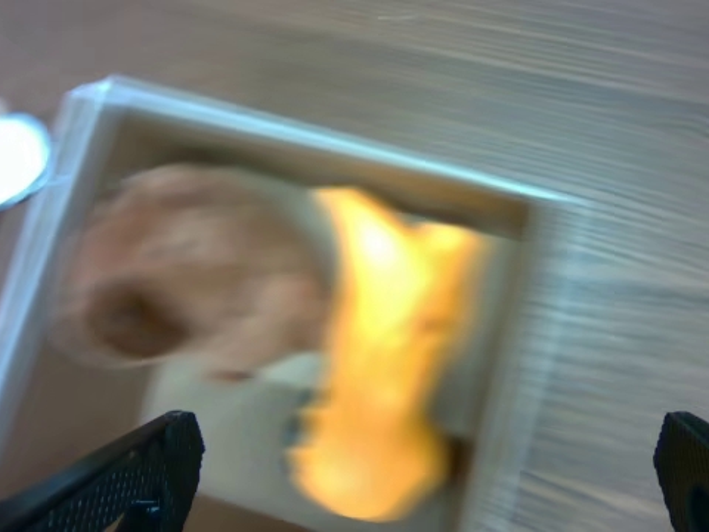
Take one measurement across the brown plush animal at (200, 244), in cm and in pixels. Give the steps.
Real span: about 7.6 cm
Opposite edges: (186, 353), (211, 167)
Apparent span = sqrt((211 - 186)^2 + (353 - 167)^2) = 188 px
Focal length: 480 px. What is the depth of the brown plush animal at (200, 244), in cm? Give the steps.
Depth = focal length * real span / apparent span = 480 * 7.6 / 188 = 19.4 cm
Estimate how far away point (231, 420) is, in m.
0.268
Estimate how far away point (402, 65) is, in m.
0.282
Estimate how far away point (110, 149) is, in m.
0.200
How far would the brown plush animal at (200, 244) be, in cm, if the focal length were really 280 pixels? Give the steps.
Depth = focal length * real span / apparent span = 280 * 7.6 / 188 = 11.3 cm
